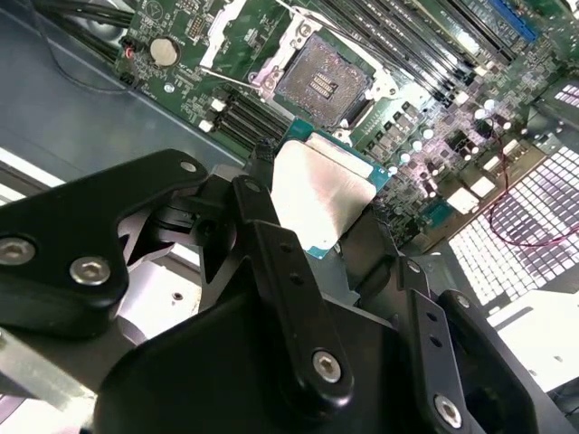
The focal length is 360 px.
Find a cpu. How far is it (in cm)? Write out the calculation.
Pixel: (321, 193)
Edges: (275, 156), (356, 219)
Size in pixels = √((356 − 275)² + (219 − 156)²) = 103 px
Actual size ≈ 4.3 cm
Distance from the camera = focal length × actual size / size in pixels = 360 × 4.3 / 103 = 15.0 cm
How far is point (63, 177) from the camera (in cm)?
16.9
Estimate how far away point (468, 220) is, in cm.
30.3
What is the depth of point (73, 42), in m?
0.284
